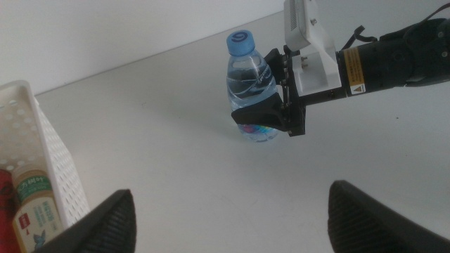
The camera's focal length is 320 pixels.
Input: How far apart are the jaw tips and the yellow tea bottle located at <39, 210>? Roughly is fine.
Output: 34 cm
